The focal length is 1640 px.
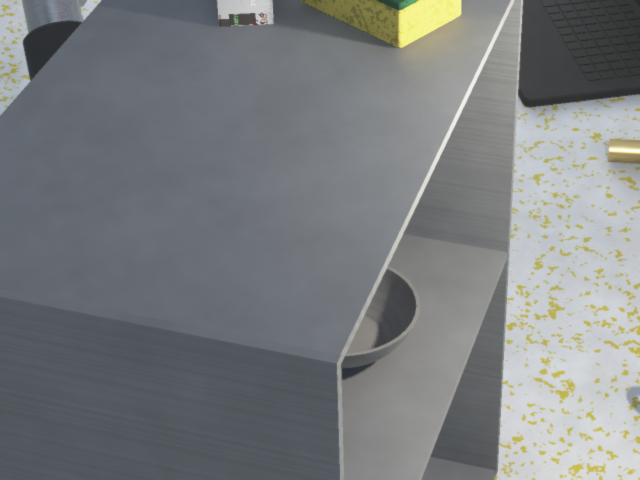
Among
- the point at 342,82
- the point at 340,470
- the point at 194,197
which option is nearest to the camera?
the point at 340,470

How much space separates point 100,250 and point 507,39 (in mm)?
417

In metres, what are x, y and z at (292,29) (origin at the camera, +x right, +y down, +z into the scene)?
(-0.019, -0.147, 1.144)

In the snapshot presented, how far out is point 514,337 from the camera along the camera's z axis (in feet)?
5.430

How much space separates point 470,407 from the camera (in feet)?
4.794

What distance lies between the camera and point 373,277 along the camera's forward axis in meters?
0.921

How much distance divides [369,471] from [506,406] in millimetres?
448

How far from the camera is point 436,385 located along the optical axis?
1.219 m

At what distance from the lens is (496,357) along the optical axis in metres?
1.417

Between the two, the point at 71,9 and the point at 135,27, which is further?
the point at 71,9

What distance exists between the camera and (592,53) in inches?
81.34

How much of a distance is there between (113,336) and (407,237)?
50.0cm

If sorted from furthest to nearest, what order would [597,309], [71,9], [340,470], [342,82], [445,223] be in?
[597,309] → [71,9] → [445,223] → [342,82] → [340,470]

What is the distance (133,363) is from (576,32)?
4.315 ft

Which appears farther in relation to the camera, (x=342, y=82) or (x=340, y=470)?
(x=342, y=82)

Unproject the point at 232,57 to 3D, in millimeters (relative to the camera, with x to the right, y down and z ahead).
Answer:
(-59, -124, 1116)

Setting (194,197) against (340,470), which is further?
(194,197)

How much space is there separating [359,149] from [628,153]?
916 millimetres

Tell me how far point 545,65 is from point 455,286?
0.798 metres

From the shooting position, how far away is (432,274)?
1325mm

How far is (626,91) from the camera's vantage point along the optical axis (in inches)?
78.85

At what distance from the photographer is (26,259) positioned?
94.3 centimetres

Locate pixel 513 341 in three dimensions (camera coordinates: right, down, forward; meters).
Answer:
(0.194, 0.102, 1.650)
